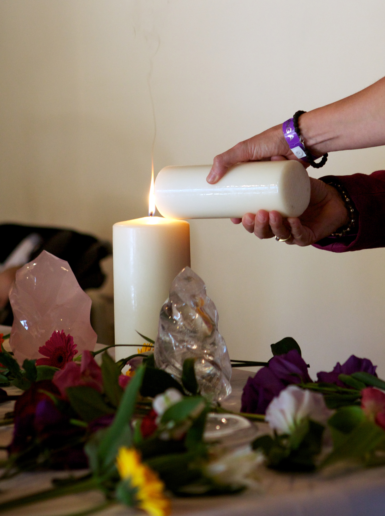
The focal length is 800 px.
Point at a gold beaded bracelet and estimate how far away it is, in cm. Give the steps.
Position in the image: (349, 208)
Edges: (337, 181), (350, 233)
Apparent size = sqrt((350 - 337)^2 + (233 - 181)^2) = 54 px
Actual size ≈ 6.8 cm
Depth = focal length * actual size / apparent size = 800 * 6.8 / 54 = 100.7 cm
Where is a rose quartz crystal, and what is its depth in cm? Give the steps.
Position in the image: (48, 307)
Edges: (41, 357), (45, 251)
Apparent size = sqrt((45 - 41)^2 + (357 - 251)^2) = 106 px
Actual size ≈ 10.2 cm
Depth = focal length * actual size / apparent size = 800 * 10.2 / 106 = 77.0 cm
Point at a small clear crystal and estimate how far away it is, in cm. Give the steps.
Position in the image: (193, 337)
Edges: (176, 277), (213, 400)
Apparent size = sqrt((213 - 176)^2 + (400 - 277)^2) = 128 px
Actual size ≈ 10.5 cm
Depth = focal length * actual size / apparent size = 800 * 10.5 / 128 = 65.6 cm
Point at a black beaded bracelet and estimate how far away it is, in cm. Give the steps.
Position in the image: (305, 149)
Edges: (294, 113), (319, 167)
Apparent size = sqrt((319 - 294)^2 + (167 - 113)^2) = 60 px
Actual size ≈ 7.0 cm
Depth = focal length * actual size / apparent size = 800 * 7.0 / 60 = 93.3 cm
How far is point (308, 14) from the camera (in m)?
1.31
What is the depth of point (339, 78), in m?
1.28
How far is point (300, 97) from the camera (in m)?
1.34
